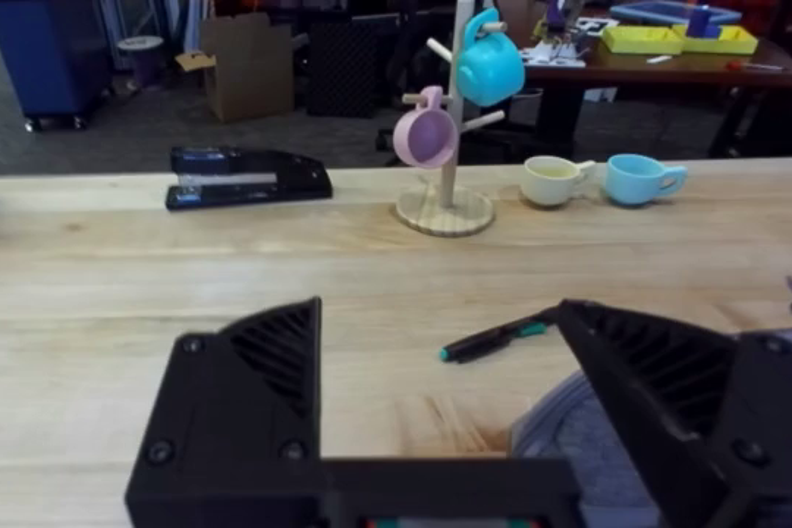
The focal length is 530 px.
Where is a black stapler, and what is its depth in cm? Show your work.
Pixel: (228, 176)
Edge pixels: (180, 179), (328, 174)
Size in the image = sqrt((328 - 180)^2 + (179 - 174)^2) = 148 px
True size: about 16.3 cm
Distance = focal length * true size / size in the image = 530 * 16.3 / 148 = 58.4 cm
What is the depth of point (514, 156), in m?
1.609
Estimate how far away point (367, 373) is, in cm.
39.1
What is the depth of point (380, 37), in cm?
296.0
